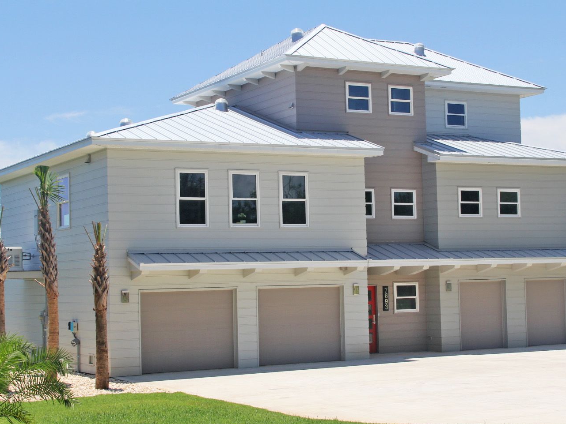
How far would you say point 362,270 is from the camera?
2218cm

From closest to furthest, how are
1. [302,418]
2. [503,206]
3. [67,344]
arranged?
[302,418]
[67,344]
[503,206]

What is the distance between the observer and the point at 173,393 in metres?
15.8

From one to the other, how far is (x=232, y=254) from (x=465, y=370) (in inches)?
241

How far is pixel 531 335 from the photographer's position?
84.5 ft

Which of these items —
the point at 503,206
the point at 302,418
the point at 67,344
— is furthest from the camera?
the point at 503,206

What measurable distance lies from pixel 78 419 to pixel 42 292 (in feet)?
36.5

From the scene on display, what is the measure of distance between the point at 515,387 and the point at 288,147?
8228mm

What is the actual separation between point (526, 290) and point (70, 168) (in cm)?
1405

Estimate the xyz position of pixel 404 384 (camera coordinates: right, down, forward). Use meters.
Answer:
(2.45, 3.48, 16.84)

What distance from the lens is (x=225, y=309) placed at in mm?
20777

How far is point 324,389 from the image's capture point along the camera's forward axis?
16437 mm

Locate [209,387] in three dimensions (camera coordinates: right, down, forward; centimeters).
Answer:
(-150, 359, 1714)

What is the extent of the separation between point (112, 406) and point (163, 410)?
3.89 feet

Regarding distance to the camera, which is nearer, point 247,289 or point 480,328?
point 247,289

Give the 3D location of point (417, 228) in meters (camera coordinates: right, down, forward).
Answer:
(3.99, 0.49, 24.81)

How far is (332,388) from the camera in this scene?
16.5 meters

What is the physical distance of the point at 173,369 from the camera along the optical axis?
20077 millimetres

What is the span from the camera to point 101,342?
56.8ft

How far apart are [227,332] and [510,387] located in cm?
740

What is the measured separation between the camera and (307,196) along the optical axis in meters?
21.6

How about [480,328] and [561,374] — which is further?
[480,328]
